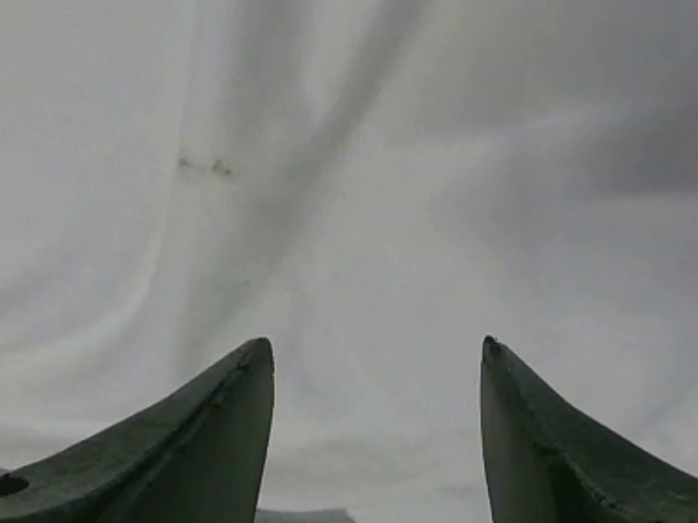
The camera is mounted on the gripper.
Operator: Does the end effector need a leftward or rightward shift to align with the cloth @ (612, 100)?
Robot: right
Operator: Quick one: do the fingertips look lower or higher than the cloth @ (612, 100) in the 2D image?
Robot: lower
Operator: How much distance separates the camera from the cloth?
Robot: approximately 15.8 centimetres
